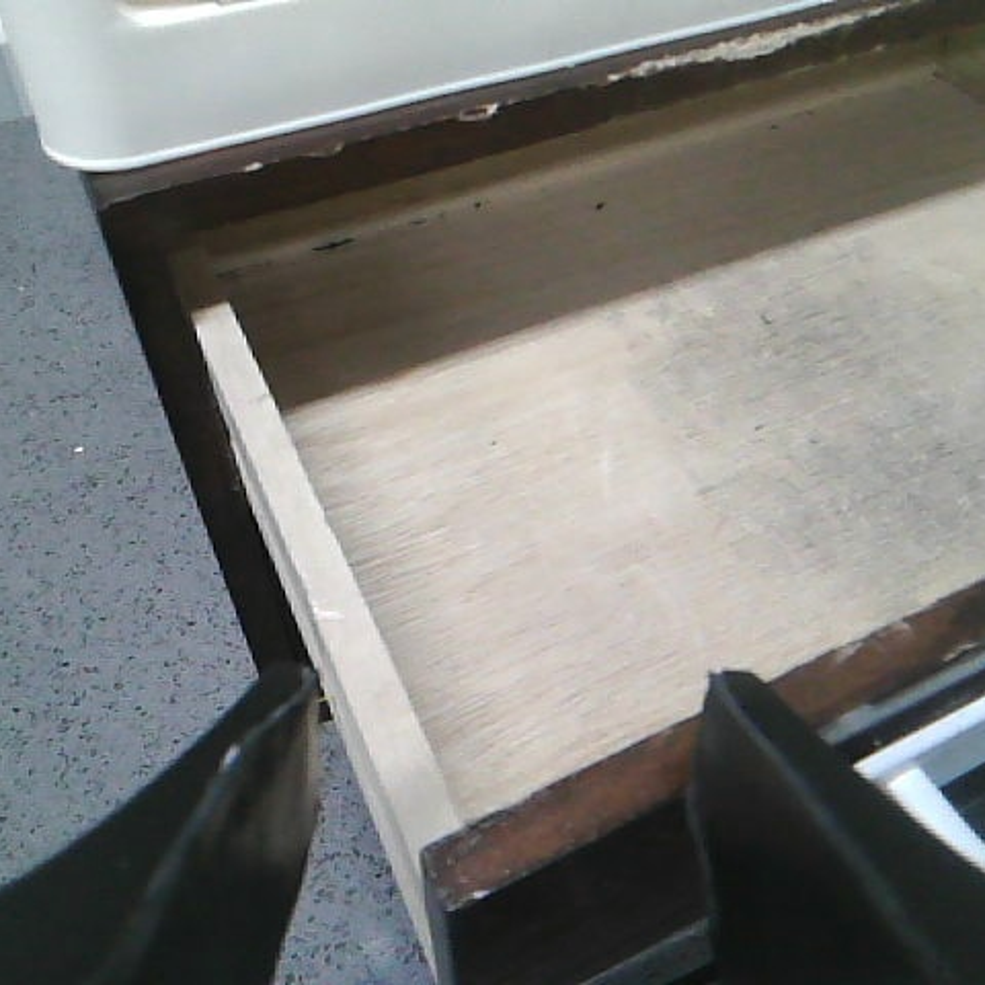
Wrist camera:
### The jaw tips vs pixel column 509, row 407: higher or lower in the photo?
lower

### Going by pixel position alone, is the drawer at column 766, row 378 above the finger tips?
yes

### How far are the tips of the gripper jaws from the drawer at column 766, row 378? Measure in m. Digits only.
0.201

